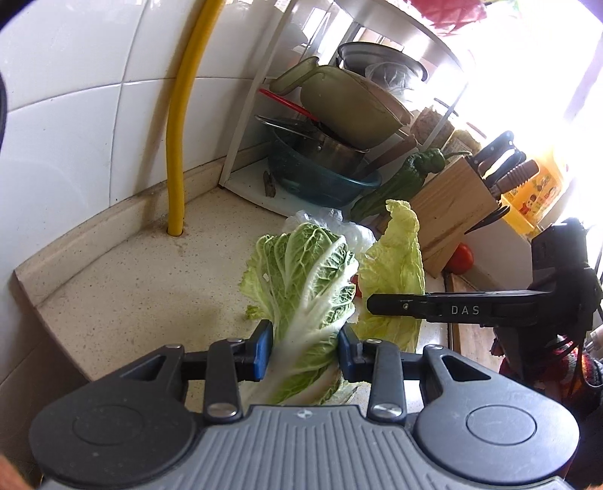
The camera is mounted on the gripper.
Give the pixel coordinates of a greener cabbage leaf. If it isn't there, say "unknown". column 305, row 279
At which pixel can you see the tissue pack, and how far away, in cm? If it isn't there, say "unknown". unknown
